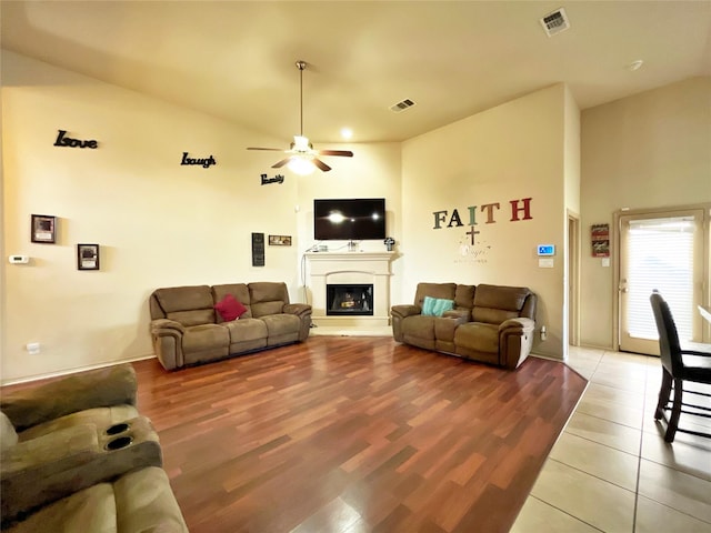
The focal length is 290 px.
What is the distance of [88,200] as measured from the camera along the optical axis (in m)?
3.81

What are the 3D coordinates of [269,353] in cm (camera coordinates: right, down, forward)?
(-128, 130, 438)

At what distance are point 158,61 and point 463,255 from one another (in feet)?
16.5

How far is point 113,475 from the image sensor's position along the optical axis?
119cm

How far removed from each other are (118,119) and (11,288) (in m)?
2.46

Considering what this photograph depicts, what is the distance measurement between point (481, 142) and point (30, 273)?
6363mm

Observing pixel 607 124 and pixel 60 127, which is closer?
pixel 60 127

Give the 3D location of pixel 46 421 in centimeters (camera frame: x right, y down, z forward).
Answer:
(-171, 86, 162)

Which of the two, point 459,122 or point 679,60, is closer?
point 679,60

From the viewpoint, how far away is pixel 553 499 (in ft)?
5.49

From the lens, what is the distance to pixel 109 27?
2.98 metres

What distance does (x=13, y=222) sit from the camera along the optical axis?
337 cm

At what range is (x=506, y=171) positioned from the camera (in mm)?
4492

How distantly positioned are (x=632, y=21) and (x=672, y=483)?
156 inches

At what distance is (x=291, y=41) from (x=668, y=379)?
186 inches

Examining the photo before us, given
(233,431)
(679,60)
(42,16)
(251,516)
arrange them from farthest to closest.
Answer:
(679,60) → (42,16) → (233,431) → (251,516)

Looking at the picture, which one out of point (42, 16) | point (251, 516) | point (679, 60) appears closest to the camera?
point (251, 516)

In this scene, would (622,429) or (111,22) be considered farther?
(111,22)

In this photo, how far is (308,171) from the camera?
3.75 m

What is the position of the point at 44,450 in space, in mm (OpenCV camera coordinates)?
(-1212, 718, 1146)

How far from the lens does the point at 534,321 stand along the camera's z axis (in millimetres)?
4156

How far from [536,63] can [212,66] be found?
3.92m

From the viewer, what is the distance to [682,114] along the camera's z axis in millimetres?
3896
